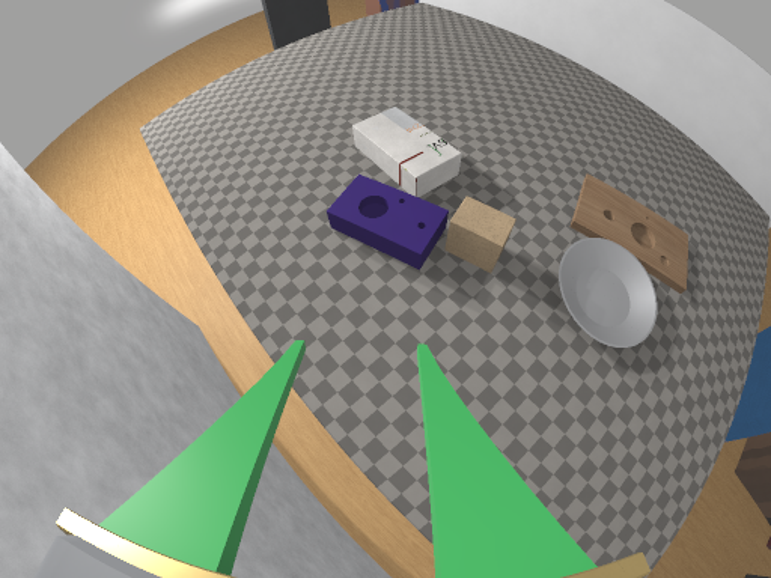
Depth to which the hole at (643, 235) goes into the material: 1.1 centimeters
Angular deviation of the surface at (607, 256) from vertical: 56°
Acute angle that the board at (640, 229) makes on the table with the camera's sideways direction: 32°
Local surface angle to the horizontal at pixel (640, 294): 34°
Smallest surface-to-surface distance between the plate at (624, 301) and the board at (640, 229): 1.1 centimeters
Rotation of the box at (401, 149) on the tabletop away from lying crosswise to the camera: 53°
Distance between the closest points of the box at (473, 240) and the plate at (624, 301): 7.1 centimeters
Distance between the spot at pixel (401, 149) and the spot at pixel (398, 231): 13.5 centimeters
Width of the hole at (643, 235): 4.7 centimeters
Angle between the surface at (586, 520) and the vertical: 90°
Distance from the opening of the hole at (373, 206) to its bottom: 1.5 centimeters
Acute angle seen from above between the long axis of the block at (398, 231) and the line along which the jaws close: 29°
